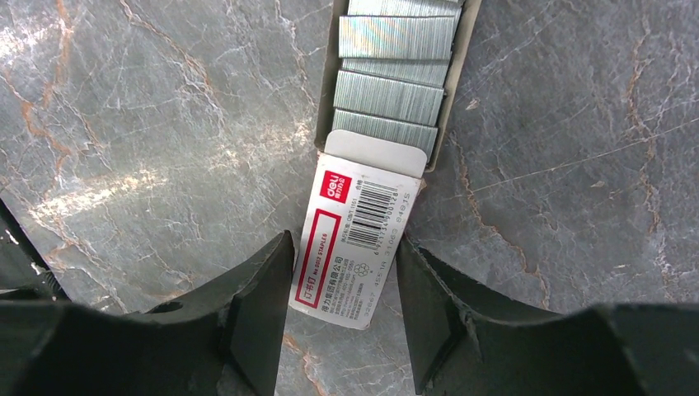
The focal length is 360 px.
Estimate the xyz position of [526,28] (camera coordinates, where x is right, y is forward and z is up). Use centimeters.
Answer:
(5.9, 11.7, 5.6)

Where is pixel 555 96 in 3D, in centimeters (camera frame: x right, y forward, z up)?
(7.2, 12.4, 3.6)

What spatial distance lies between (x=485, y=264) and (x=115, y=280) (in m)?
0.181

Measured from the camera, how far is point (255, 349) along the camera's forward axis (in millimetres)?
85

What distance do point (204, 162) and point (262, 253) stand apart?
58 millimetres

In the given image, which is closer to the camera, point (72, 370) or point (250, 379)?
point (72, 370)

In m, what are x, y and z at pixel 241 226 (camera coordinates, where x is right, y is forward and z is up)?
(-0.048, 0.159, -0.012)

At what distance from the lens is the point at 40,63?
14.1cm

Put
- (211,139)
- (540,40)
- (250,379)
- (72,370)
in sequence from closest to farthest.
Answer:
(72,370) → (250,379) → (540,40) → (211,139)

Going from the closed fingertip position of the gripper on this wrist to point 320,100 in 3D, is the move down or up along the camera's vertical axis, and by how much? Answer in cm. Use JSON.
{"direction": "up", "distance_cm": 5.4}

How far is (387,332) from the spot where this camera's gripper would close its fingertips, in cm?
5.8

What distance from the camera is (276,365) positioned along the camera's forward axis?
11.1 cm

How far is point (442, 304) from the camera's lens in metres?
0.077

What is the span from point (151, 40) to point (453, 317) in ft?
0.460

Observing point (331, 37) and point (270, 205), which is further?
point (270, 205)

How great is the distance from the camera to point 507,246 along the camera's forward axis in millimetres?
148

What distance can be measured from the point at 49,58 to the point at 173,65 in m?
0.051

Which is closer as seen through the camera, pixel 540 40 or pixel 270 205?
pixel 540 40

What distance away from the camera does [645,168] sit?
5.10 inches

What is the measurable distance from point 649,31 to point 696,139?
0.140 feet

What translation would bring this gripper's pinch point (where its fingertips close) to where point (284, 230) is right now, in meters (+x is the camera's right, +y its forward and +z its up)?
(-0.026, 0.008, 0.003)

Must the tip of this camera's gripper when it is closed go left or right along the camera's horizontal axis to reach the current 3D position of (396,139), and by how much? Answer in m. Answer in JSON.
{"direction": "right", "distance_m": 0.018}

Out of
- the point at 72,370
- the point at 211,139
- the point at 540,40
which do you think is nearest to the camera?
the point at 72,370

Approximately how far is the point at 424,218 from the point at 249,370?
92 mm

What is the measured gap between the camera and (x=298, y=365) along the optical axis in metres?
0.189

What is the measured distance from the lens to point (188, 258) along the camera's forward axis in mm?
170

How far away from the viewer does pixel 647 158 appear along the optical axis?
0.128 metres
